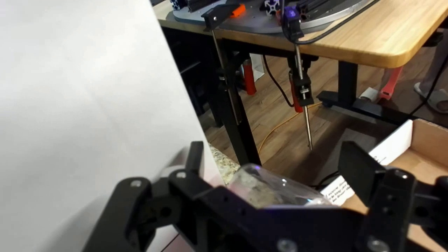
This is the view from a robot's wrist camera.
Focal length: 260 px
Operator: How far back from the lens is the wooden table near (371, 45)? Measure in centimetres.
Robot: The depth is 31.3 cm.
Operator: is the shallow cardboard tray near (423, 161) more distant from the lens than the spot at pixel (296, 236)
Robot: yes
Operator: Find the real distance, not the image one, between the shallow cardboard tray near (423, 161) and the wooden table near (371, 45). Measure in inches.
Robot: I'd say 5.8 in.
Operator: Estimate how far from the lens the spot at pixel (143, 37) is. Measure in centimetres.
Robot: 12.4 cm or so.
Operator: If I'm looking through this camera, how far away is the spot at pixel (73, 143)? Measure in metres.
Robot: The camera is 0.117 m from the spot at pixel (73, 143).
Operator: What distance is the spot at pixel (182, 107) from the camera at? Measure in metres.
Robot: 0.154 m from the camera.
